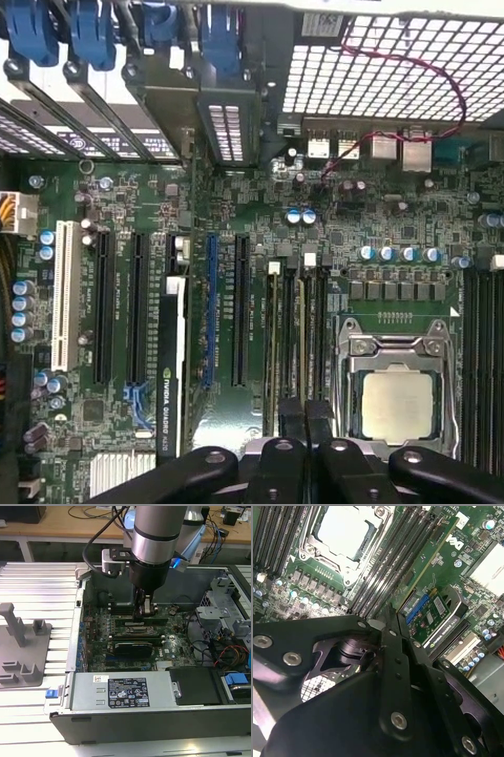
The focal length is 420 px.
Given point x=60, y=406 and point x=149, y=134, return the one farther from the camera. Point x=60, y=406
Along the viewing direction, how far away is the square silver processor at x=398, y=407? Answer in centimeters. 24.4 centimeters
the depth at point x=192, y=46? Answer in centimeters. 14.7 centimeters
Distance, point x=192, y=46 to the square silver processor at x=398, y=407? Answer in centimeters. 22.1 centimeters
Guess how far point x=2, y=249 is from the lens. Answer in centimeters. 24.6 centimeters
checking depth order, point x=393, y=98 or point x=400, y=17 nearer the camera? Point x=400, y=17
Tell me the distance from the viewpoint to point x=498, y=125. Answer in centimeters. 22.3 centimeters
